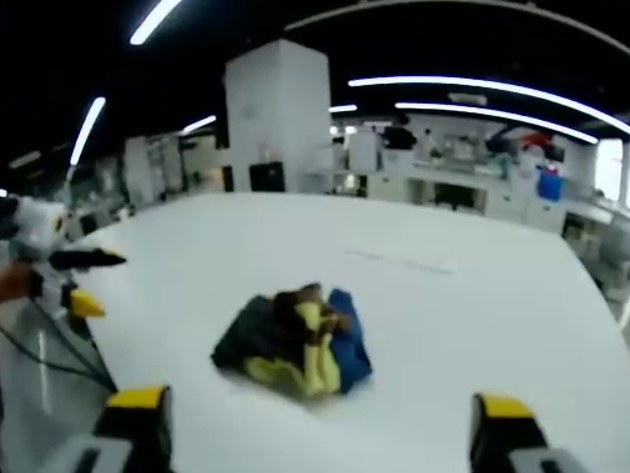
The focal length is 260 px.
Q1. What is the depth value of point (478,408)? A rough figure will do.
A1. 7 centimeters.

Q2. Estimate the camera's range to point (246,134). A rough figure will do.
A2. 316 centimeters.

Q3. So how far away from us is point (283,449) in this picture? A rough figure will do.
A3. 19 centimeters.

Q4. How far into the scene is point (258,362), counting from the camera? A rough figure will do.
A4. 29 centimeters.

